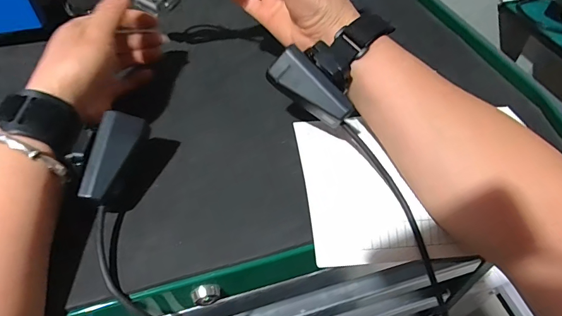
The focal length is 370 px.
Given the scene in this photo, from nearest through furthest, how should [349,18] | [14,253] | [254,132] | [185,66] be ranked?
1. [14,253]
2. [349,18]
3. [254,132]
4. [185,66]

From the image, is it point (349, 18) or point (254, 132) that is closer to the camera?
point (349, 18)

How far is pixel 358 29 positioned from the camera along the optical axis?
295 millimetres

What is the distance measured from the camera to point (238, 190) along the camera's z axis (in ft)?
0.998

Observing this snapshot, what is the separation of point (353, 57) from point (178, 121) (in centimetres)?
17.3

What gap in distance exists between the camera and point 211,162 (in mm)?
324

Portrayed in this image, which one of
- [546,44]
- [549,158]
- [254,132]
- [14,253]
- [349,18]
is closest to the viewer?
[14,253]

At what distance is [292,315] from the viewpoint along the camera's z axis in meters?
0.389

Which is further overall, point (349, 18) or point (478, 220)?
point (349, 18)

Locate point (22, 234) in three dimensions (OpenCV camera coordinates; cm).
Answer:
(-14.9, 4.4, 21.5)

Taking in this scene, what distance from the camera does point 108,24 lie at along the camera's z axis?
0.971ft

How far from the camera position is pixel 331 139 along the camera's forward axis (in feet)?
1.087

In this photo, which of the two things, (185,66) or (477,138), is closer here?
(477,138)

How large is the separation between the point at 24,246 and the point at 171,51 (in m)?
0.283

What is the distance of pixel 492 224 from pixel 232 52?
32.4 centimetres

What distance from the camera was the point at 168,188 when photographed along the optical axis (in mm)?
303

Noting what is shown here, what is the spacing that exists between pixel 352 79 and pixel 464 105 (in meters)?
0.084

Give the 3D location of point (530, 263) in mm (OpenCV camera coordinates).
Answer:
(156, 66, 233)

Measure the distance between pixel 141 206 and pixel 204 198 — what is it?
1.91 inches

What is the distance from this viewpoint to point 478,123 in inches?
10.14

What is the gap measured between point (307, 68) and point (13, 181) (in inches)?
8.15

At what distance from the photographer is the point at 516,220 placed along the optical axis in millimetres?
237

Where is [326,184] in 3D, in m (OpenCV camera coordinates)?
(0.036, 0.021, 0.296)
